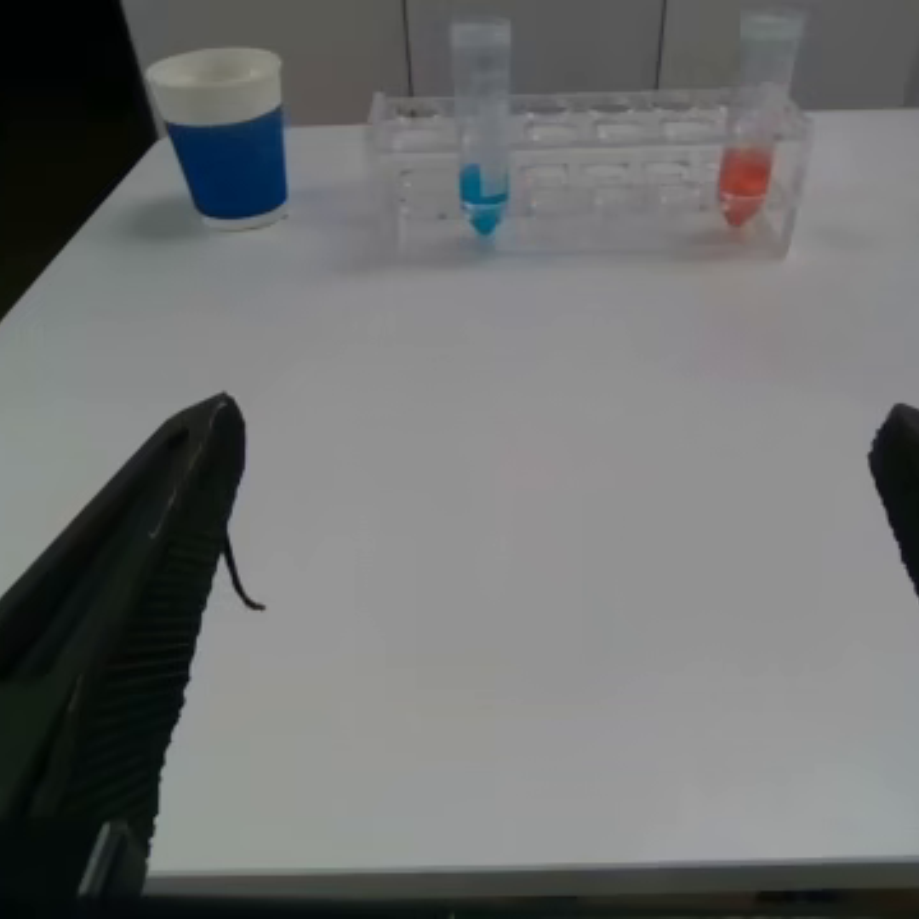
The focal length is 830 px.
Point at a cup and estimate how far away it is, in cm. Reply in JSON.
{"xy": [215, 88], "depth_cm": 45.6}
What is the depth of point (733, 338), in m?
0.411
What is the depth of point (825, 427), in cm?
35.6
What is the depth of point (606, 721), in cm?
25.1
